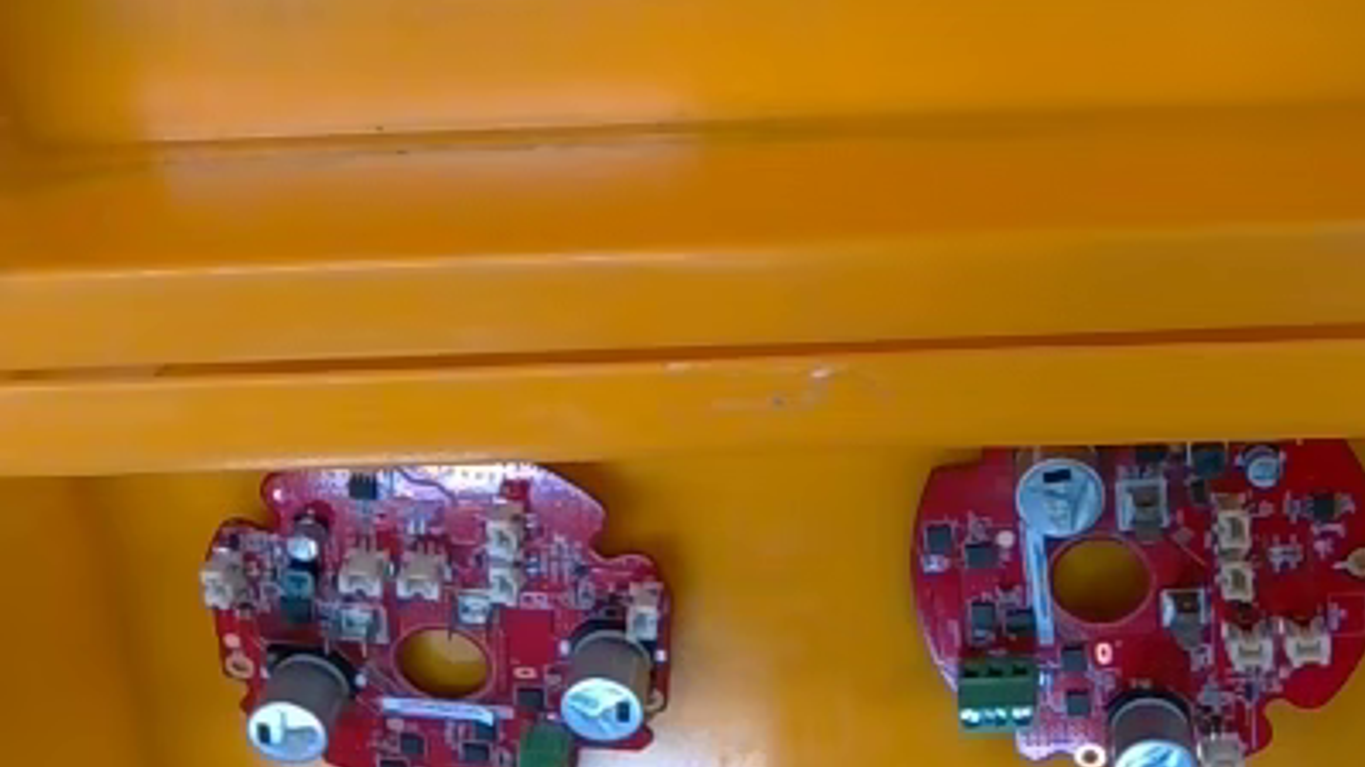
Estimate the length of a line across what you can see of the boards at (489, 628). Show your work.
Physical size: about 9.3 cm
Edges: (217, 628), (668, 628)
Size in pixels = 668 - 217 = 451 px
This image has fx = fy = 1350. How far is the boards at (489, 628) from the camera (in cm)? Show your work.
Distance = focal length * physical size / size in pixels = 1350 * 9.3 / 451 = 27.8 cm
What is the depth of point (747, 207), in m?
0.20
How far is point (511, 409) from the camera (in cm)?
19.3
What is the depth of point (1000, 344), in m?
0.19
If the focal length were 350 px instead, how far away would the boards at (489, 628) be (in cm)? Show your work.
Distance = focal length * physical size / size in pixels = 350 * 9.3 / 451 = 7.2 cm
